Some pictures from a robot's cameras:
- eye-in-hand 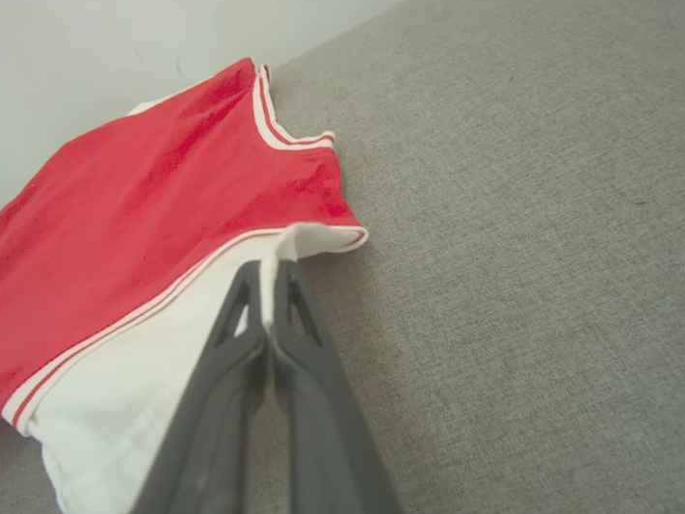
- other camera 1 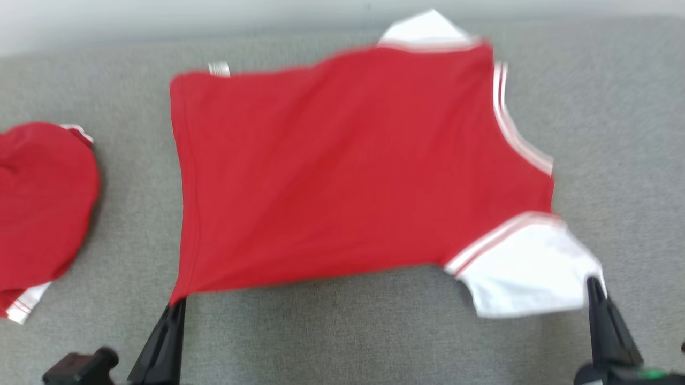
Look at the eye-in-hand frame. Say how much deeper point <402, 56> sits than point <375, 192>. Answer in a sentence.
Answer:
The depth of point <402, 56> minus the depth of point <375, 192> comes out to 0.078 metres.
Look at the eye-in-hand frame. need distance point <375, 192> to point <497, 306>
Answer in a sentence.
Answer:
The distance separating point <375, 192> and point <497, 306> is roughly 0.083 metres.
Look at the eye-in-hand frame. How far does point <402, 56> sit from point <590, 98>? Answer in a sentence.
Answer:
A straight line from point <590, 98> to point <402, 56> would be 0.128 metres long.
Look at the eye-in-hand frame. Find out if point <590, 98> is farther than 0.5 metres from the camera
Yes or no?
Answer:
No.
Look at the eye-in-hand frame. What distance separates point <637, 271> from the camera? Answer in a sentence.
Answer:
The estimated depth of point <637, 271> from the camera is 0.168 metres.
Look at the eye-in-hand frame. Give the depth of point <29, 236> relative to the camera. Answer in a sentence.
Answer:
Relative to the camera, point <29, 236> sits at a depth of 0.284 metres.
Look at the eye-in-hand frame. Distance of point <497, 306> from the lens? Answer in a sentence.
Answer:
Point <497, 306> is at a depth of 0.178 metres.
